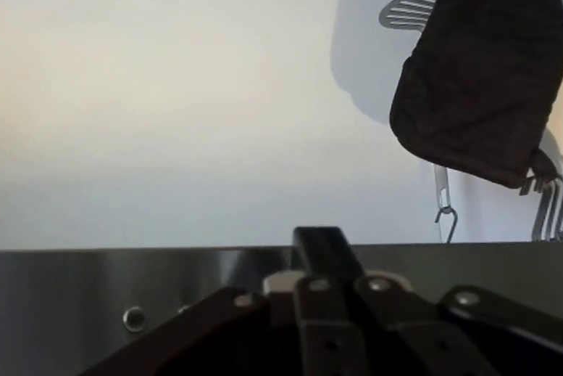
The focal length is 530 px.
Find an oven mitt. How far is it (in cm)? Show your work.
Position in the image: (485, 64)
Endpoints: (424, 29), (562, 77)
Size in the image = √((562 - 424)² + (77 - 29)²) = 146 px
Actual size ≈ 13.4 cm
Depth = focal length · actual size / size in the image = 530 · 13.4 / 146 = 48.6 cm
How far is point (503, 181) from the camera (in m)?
0.513
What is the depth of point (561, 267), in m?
0.222
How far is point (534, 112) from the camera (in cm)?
50.0
